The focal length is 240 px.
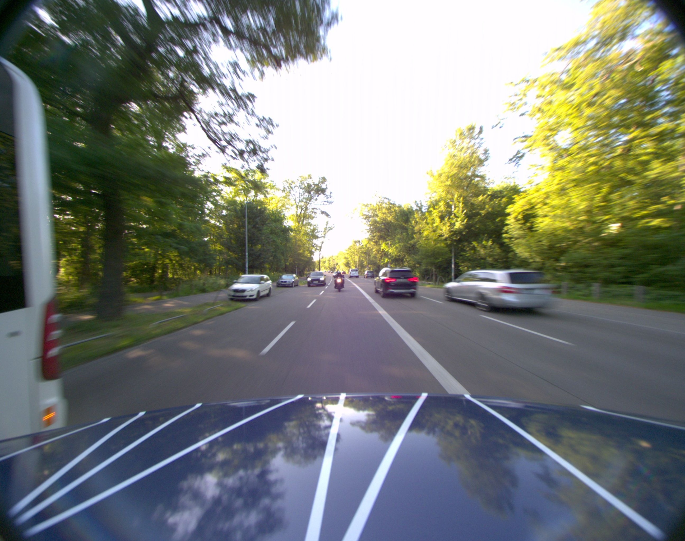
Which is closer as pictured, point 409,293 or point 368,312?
point 368,312

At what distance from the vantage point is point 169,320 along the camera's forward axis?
844cm

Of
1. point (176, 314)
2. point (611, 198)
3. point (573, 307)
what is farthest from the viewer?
point (611, 198)

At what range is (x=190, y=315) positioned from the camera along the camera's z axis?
958 centimetres

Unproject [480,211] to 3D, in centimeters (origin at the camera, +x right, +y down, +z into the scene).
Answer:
(1390, -627, 2440)

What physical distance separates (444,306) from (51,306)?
11.1m

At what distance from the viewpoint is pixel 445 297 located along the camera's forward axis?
1413 centimetres

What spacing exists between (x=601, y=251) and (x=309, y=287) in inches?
863

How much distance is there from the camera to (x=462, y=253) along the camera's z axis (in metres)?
22.8

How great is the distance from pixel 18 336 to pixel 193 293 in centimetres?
1699

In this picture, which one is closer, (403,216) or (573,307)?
(573,307)

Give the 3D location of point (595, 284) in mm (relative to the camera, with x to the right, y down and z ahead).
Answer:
(14267, 665, 13624)

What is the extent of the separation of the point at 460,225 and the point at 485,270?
4657 mm

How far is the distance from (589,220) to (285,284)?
77.3 ft

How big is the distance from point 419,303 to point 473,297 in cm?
267

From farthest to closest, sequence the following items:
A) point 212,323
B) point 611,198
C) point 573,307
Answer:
point 611,198
point 212,323
point 573,307

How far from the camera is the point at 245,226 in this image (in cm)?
2667

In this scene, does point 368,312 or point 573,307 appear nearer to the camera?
point 573,307

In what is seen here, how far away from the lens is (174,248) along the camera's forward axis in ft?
39.3

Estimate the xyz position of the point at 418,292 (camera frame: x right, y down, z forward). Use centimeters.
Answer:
(329, 84, 1057)

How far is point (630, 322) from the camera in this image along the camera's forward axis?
7200 millimetres

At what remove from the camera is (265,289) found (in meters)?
15.1

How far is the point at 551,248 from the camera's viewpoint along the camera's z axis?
1798cm
